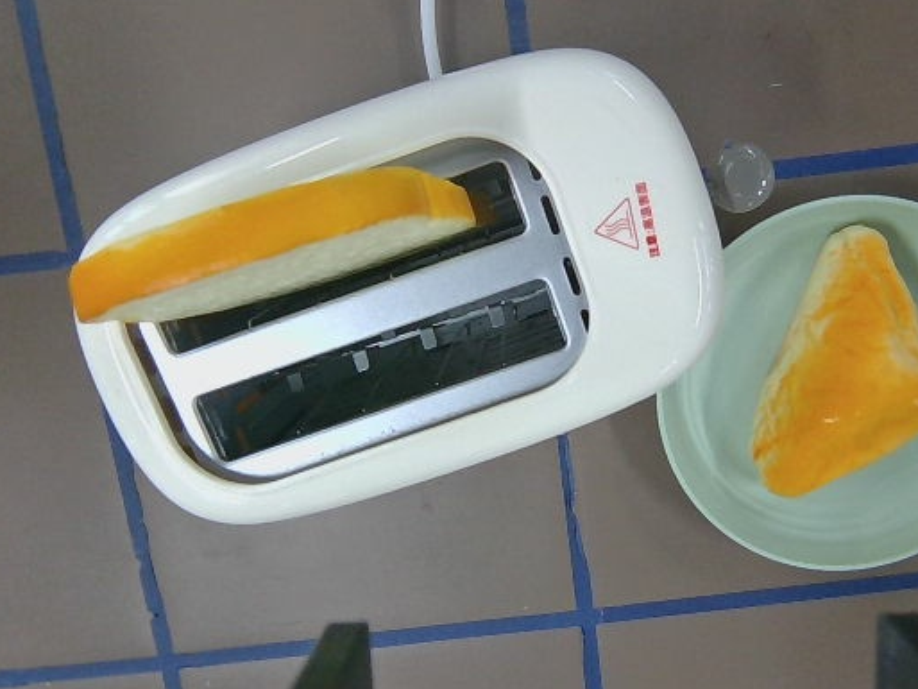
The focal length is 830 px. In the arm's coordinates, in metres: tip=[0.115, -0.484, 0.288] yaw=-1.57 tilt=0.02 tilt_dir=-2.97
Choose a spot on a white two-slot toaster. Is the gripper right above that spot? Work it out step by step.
White two-slot toaster: at (367, 383)
Spot straight below the gripper: (578, 370)
Gap right in the image ≈ -0.081 m
Gap up in the image ≈ 0.021 m
Image right, in the arm's axes = (cos(yaw), sin(yaw)) = (cos(-1.57), sin(-1.57)) = (0.001, -1.000)
Image up, in the arm's axes = (-sin(yaw), cos(yaw)) = (1.000, 0.001)
Move = gap right × image right + gap up × image up = -0.081 × (0.001, -1.000) + 0.021 × (1.000, 0.001) = (0.021, 0.081) m
Goal = tip + move = (0.115, -0.484) + (0.021, 0.081) = (0.136, -0.403) m
Distance to move = √(0.021² + 0.081²) = 0.084 m
Lined up (within 0.02 m)? 0.084 ≥ 0.02, so no
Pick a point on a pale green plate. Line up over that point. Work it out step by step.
Pale green plate: at (904, 503)
Spot straight below the gripper: (578, 370)
Gap right in the image ≈ 0.177 m
Gap up in the image ≈ -0.077 m
Image right, in the arm's axes = (cos(yaw), sin(yaw)) = (cos(-1.57), sin(-1.57)) = (0.001, -1.000)
Image up, in the arm's axes = (-sin(yaw), cos(yaw)) = (1.000, 0.001)
Move = gap right × image right + gap up × image up = 0.177 × (0.001, -1.000) + (-0.077) × (1.000, 0.001) = (-0.077, -0.177) m
Goal = tip + move = (0.115, -0.484) + (-0.077, -0.177) = (0.038, -0.661) m
Distance to move = √((-0.077)² + (-0.177)²) = 0.193 m
Lined up before moving (within 0.02 m)? 0.193 ≥ 0.02, so no
